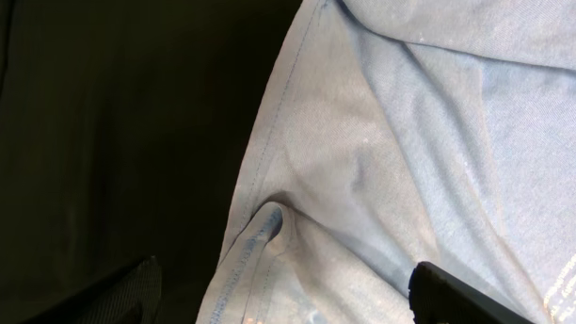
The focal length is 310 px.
distance from camera to pixel [465, 103]	18.5 centimeters
estimated depth of pixel [219, 233]	19.0 centimeters
camera depth of pixel [344, 10]	17.9 centimeters
pixel [219, 233] → pixel [465, 103] length	17.0 centimeters
